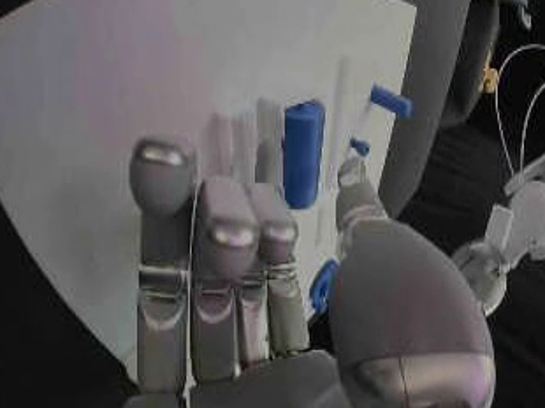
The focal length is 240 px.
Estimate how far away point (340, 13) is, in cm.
15.2
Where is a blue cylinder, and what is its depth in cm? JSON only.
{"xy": [305, 122], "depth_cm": 13.3}
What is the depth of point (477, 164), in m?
1.709
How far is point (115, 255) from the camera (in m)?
0.103
